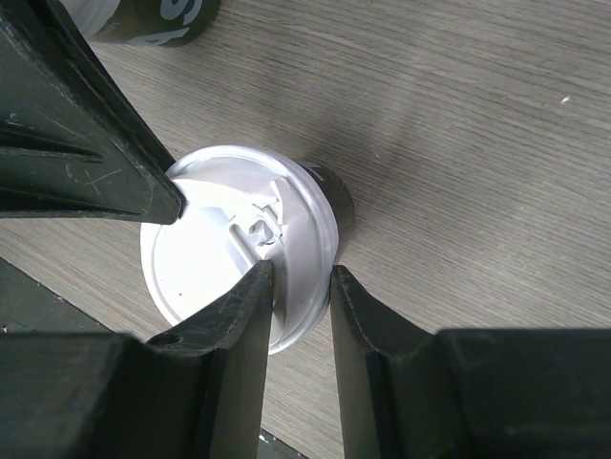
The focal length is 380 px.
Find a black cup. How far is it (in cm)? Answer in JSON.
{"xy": [334, 188], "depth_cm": 20.9}
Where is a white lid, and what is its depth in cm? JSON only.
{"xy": [255, 207], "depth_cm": 13.0}
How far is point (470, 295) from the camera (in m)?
0.212
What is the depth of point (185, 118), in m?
0.251
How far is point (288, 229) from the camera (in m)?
0.129
